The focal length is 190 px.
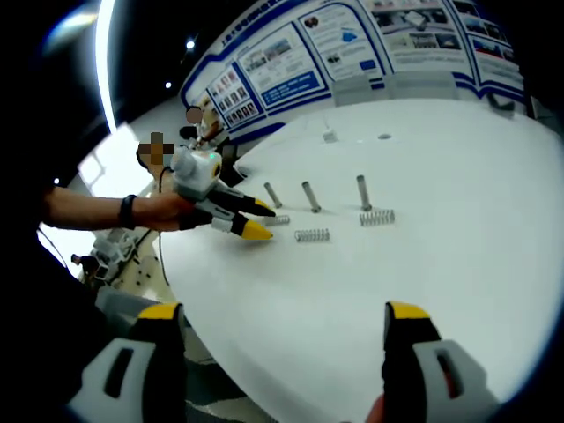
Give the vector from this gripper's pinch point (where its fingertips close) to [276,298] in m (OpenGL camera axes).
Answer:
(-0.015, -0.041, -0.097)

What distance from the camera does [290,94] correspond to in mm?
2165

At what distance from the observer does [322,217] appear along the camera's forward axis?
0.30 meters

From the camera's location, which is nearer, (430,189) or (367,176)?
(430,189)

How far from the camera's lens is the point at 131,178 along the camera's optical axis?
2895 mm

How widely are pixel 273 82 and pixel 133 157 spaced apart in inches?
128.89

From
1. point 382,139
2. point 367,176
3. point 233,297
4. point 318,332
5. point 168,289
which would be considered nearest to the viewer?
point 318,332

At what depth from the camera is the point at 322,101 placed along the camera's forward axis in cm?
201.5

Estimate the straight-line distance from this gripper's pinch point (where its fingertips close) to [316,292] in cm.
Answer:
9.0

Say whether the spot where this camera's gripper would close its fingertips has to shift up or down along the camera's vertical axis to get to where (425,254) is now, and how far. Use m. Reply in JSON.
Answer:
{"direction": "up", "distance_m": 0.019}

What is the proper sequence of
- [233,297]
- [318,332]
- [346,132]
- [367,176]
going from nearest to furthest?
[318,332], [233,297], [367,176], [346,132]

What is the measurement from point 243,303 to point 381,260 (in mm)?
190

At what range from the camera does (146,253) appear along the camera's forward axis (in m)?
2.68

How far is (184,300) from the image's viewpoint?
288mm

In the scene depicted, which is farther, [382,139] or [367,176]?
[382,139]

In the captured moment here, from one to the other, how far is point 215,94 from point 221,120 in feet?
1.97

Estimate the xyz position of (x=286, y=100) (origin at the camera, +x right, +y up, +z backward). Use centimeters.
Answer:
(2.5, 168.4, -227.7)

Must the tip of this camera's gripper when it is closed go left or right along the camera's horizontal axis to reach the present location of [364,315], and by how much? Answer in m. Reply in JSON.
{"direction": "right", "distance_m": 0.077}

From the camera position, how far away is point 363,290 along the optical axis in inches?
7.10

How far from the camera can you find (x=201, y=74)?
8.253ft

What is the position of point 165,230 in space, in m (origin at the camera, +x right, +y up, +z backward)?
(-0.210, -0.021, -0.275)

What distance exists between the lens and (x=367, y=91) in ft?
4.54

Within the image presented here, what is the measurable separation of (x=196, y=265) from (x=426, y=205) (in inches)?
17.38

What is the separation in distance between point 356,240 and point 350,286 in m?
0.07

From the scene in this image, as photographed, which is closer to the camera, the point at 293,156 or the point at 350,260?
the point at 350,260

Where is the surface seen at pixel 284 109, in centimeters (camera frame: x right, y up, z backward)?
(-1.4, 161.9, -242.8)

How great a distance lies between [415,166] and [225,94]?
3.50 meters
